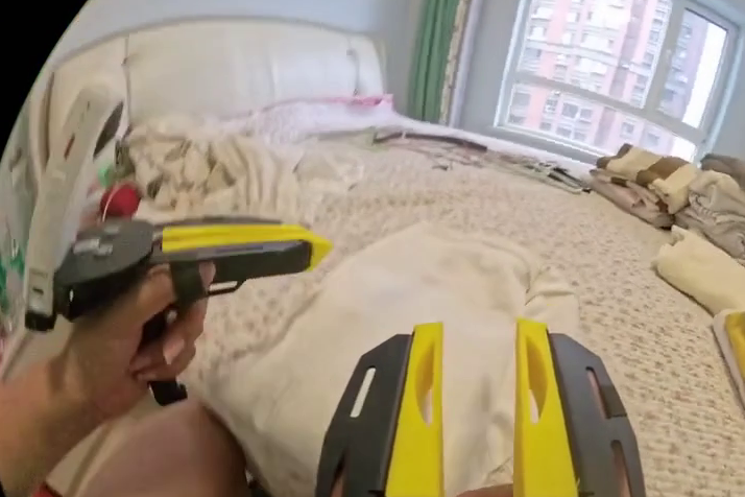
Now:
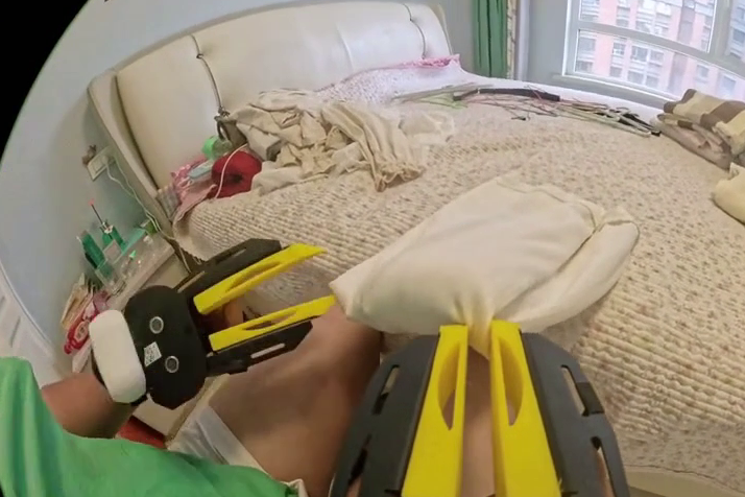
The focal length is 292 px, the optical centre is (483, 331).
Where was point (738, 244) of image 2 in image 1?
[689, 328]
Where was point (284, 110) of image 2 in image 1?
[173, 139]
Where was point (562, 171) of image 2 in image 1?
[481, 235]
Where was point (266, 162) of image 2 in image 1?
[145, 200]
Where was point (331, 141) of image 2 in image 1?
[212, 182]
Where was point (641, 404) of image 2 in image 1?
out of view
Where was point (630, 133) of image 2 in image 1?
[560, 189]
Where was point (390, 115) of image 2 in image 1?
[291, 154]
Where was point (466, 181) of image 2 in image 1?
[356, 247]
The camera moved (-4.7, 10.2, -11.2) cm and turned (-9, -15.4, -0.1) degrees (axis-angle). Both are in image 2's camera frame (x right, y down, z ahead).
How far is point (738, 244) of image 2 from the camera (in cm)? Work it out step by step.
Same point in image 1: (689, 328)
Lens distortion: too large to triangulate
Depth by eye ≈ 41.3 cm
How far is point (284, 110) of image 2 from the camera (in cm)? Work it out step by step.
Same point in image 1: (173, 139)
Lens distortion: too large to triangulate
Depth by eye ≈ 52.2 cm
